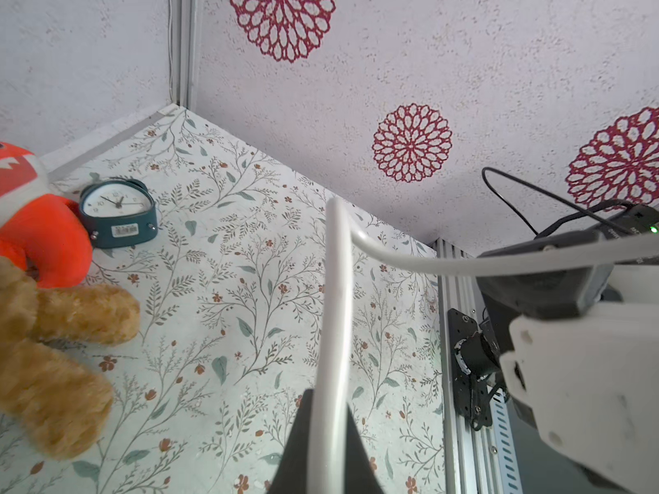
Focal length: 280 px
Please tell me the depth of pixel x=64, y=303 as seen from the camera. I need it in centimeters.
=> I'd say 27.8 cm.
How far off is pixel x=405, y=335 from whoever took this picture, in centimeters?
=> 50.7 cm.
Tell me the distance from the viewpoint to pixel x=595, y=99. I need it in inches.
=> Looks like 19.0 in.
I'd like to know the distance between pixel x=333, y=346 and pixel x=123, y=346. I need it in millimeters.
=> 362 mm
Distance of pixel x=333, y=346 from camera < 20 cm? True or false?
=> true
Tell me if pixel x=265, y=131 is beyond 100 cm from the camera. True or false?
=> false
